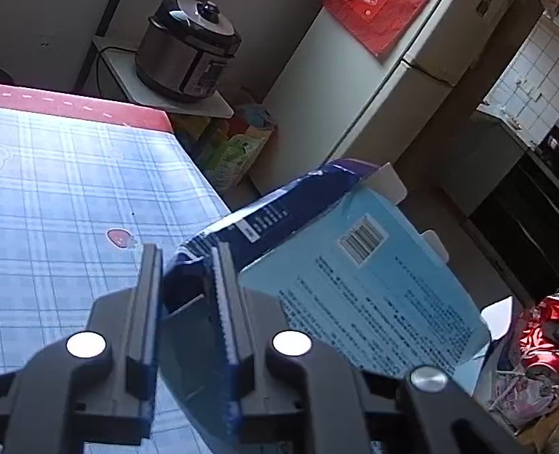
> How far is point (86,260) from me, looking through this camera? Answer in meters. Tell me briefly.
Point (86,260) has a depth from the camera of 0.384m.
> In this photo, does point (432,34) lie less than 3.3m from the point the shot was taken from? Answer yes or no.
Yes.
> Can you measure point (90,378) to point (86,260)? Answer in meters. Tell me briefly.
The Euclidean distance from point (90,378) to point (86,260) measures 0.340m.
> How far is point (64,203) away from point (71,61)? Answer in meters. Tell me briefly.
The vector from point (64,203) to point (71,61) has a length of 1.177m.
